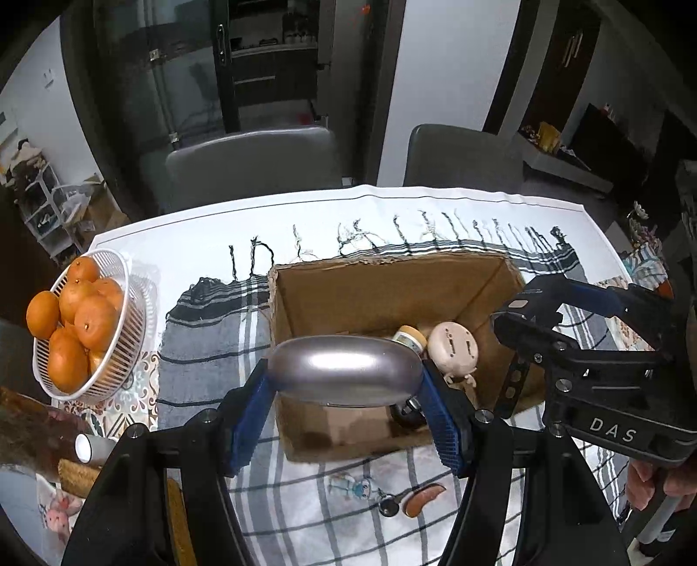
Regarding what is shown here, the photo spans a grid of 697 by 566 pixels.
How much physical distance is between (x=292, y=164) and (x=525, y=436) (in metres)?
0.523

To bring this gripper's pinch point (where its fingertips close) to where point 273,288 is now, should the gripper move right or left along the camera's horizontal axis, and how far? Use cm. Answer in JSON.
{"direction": "left", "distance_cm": 5.4}

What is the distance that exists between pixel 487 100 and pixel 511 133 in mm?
1506

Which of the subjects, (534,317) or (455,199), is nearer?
(534,317)

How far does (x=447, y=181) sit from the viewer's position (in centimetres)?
55.6

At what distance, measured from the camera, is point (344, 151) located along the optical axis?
1.486m

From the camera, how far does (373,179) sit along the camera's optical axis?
4.689 ft

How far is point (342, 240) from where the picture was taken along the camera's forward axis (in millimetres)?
427

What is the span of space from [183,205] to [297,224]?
0.259m

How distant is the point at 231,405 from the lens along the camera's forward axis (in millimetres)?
77

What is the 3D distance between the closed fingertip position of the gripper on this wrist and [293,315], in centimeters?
15.1

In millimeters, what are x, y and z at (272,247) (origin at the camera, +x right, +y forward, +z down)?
(-116, 411, -77)

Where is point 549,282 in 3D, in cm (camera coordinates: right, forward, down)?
(13.6, 14.0, -0.9)

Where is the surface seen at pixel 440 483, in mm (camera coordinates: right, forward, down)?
(113, 248, 225)

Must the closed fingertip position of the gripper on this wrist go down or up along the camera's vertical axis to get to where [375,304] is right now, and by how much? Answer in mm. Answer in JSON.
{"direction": "up", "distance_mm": 26}

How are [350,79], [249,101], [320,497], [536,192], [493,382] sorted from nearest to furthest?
1. [320,497]
2. [493,382]
3. [350,79]
4. [536,192]
5. [249,101]

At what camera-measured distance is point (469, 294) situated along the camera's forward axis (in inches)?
11.62

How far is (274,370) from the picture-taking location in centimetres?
9.3

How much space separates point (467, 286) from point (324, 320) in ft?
0.541

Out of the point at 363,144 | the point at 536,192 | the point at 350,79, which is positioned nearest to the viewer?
the point at 350,79

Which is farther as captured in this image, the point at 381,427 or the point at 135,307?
the point at 135,307

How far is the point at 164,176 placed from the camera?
403mm

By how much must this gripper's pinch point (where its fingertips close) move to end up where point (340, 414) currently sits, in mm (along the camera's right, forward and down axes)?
(-6, 154, 100)

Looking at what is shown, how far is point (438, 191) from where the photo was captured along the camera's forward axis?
523 mm

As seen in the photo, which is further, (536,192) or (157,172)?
(536,192)

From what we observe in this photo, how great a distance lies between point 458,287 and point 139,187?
68.99 inches

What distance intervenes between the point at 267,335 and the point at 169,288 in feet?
0.635
